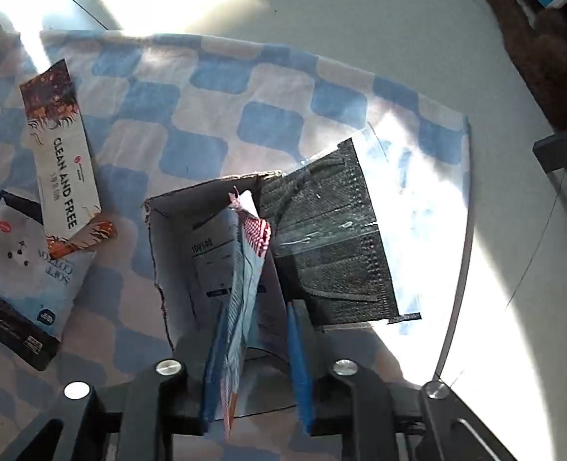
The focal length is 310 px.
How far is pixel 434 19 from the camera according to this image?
24.9 centimetres

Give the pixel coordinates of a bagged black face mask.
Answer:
(327, 248)

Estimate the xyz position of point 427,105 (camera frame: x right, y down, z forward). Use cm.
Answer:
(13.4, -11.4, 24.4)

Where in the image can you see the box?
[184, 258]

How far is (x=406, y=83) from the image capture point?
0.248 metres

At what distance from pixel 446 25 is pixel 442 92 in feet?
0.324

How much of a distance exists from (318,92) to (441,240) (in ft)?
0.557

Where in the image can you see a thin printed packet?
(241, 278)

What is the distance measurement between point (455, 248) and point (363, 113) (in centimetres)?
14.3

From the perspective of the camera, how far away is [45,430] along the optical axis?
0.043 meters

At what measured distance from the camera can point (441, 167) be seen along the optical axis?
0.244 m

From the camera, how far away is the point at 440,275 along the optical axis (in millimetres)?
245

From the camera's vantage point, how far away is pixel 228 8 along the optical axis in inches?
11.07

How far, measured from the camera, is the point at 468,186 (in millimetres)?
241

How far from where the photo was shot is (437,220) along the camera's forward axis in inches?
9.66

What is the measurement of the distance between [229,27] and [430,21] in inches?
8.70

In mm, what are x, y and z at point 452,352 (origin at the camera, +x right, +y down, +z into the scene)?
(161, 113, 242)
